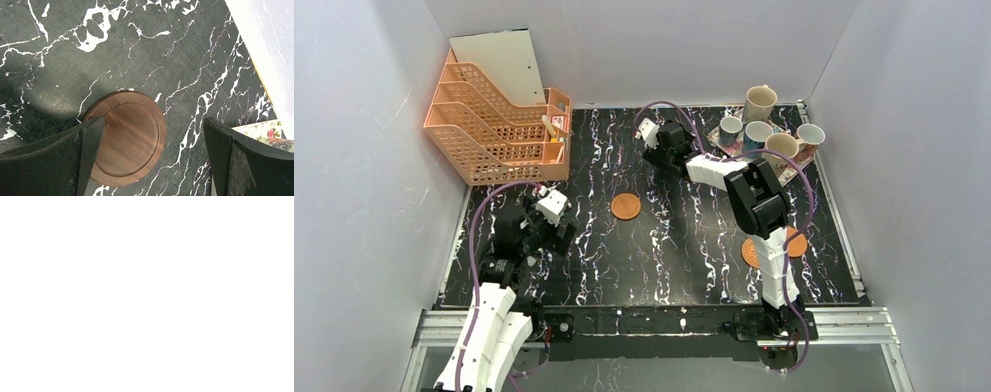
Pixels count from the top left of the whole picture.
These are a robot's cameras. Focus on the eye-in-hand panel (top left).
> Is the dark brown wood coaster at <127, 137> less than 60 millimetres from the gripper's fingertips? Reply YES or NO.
YES
